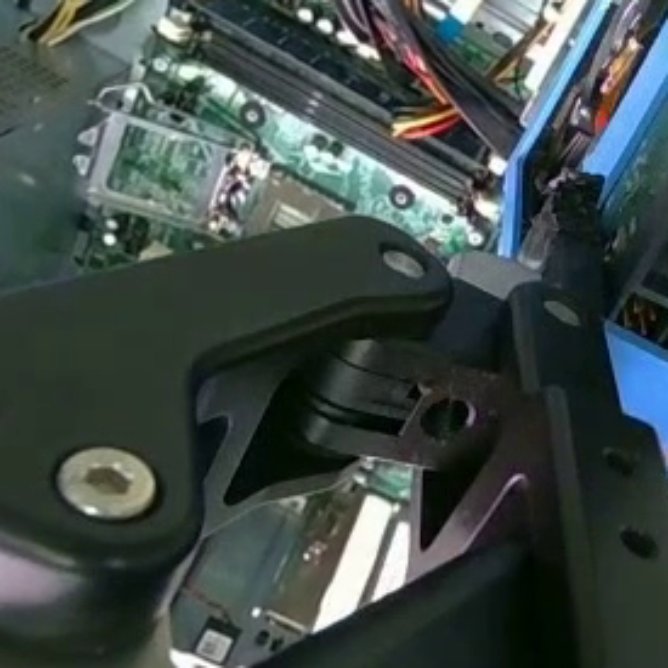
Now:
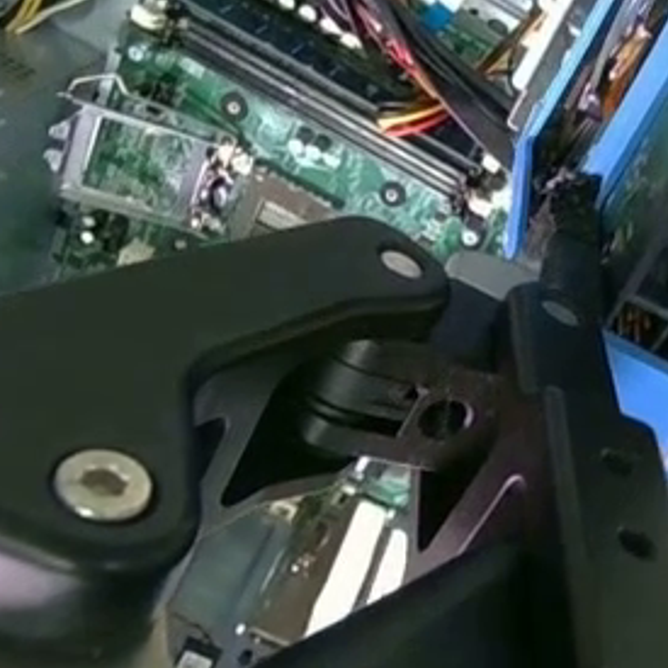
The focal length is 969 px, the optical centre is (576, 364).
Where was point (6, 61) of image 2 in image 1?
[40, 71]
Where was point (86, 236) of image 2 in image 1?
[108, 238]
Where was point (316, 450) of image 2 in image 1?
on the gripper
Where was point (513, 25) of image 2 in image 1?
[517, 38]
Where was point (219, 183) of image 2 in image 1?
[237, 187]
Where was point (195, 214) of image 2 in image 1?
[213, 217]
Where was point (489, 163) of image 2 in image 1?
[496, 166]
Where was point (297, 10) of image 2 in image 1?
[315, 24]
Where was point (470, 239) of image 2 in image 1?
[475, 239]
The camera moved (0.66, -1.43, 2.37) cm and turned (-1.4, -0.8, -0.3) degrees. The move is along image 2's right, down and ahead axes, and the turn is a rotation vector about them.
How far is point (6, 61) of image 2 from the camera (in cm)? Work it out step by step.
In image 1: (40, 71)
Lens distortion: too large to triangulate
Depth by eye ≈ 37.0 cm
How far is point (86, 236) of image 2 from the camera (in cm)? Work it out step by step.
In image 1: (108, 238)
Lens distortion: small
With the camera's turn undone = (108, 238) rotated by (1.4, 0.8, 0.3) degrees = (124, 212)
Shift in x = 124 - 86 = 38 px
Pixels from centre = 124 - 576 = -452 px
Depth = (focal length * move right - pixels from centre * move ahead) / shift = (969 * 0.66 - (-452) * 2.37) / 38 = (639.54 - (-1071.24)) / 38 = 1710.78 / 38 = 45.0 cm
